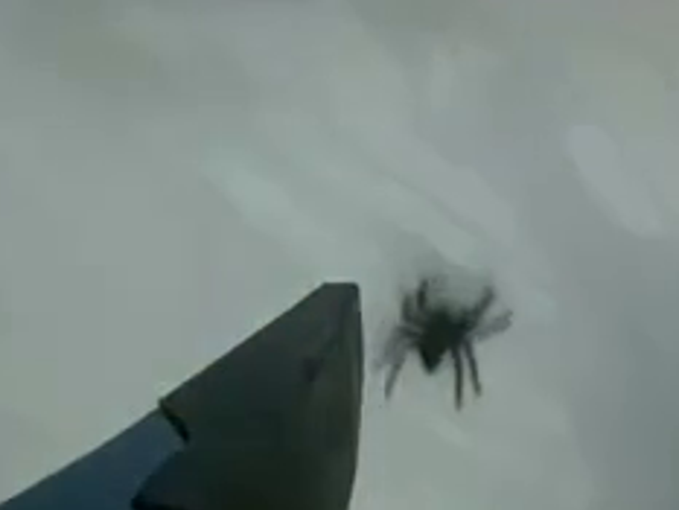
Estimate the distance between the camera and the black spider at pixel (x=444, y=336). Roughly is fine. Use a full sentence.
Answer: Along the camera's viewing axis, the black spider at pixel (x=444, y=336) is 219 mm out.
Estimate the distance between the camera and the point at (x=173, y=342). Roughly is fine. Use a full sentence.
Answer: Along the camera's viewing axis, the point at (x=173, y=342) is 214 mm out.
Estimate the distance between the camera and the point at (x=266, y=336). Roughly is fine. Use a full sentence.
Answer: Along the camera's viewing axis, the point at (x=266, y=336) is 93 mm out.
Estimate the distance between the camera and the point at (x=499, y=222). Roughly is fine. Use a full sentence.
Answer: Along the camera's viewing axis, the point at (x=499, y=222) is 207 mm out.
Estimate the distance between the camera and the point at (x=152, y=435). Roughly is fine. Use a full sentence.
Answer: Along the camera's viewing axis, the point at (x=152, y=435) is 74 mm out.
